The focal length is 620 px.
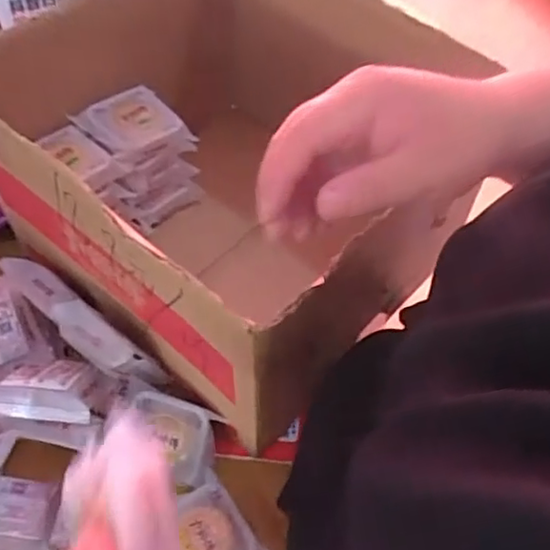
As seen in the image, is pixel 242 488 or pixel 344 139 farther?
pixel 242 488

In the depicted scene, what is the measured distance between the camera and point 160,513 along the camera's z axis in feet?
0.911

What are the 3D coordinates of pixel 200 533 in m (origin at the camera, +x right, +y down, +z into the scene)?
(-0.057, 0.199, 0.469)

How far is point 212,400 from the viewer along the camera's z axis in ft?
1.659

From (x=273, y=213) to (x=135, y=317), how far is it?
24.0cm

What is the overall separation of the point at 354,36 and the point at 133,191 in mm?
257

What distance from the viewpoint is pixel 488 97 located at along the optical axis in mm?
313

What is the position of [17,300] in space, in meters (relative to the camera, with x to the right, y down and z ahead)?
(-0.224, 0.023, 0.549)

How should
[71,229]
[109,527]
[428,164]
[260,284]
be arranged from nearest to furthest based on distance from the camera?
[109,527] → [428,164] → [71,229] → [260,284]

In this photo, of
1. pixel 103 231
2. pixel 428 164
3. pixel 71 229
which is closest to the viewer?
pixel 428 164

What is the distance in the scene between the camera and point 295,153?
0.302 m

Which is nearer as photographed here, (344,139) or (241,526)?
(344,139)

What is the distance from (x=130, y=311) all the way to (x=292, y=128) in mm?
266

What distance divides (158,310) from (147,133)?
20.5cm

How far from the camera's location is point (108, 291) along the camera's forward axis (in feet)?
1.708

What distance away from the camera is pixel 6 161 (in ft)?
1.599

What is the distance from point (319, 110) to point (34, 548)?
375mm

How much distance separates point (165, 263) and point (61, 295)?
217mm

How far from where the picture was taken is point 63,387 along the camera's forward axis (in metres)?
0.473

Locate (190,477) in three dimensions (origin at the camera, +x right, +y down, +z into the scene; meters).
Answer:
(-0.070, 0.168, 0.508)

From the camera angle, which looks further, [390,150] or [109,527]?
[390,150]

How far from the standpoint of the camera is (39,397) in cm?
46.8

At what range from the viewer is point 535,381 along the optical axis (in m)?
0.205
